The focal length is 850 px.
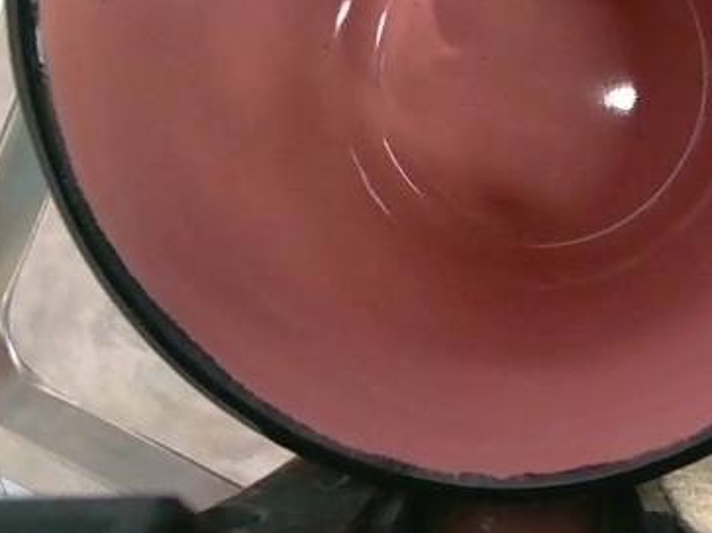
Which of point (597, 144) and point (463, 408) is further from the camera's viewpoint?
point (597, 144)

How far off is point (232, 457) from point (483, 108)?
128 mm

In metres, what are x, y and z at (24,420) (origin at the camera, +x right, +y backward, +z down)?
(-0.079, -0.231, 0.038)

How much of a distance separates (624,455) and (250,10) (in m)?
0.069

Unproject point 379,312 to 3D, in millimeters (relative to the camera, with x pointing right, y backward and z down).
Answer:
(3, -108, 6)

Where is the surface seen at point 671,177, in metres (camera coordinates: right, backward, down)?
(0.047, -0.118, -0.013)

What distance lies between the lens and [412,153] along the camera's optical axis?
0.131m

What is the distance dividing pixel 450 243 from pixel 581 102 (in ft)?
0.098

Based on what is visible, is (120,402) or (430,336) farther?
(120,402)

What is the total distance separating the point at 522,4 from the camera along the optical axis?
126 millimetres

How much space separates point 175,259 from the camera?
0.092 meters

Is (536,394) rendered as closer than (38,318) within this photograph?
Yes

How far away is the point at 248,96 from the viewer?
0.109m

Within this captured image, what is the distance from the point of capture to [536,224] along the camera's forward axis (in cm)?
12.8

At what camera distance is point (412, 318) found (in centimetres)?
10.9

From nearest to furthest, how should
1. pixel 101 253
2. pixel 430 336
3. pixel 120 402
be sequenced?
pixel 101 253
pixel 430 336
pixel 120 402

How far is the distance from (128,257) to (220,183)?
0.019 metres

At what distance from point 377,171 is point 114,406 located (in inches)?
4.98

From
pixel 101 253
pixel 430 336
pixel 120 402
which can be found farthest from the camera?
pixel 120 402

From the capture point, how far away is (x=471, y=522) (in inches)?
3.60

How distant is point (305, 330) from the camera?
0.325 feet

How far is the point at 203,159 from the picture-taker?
0.332ft
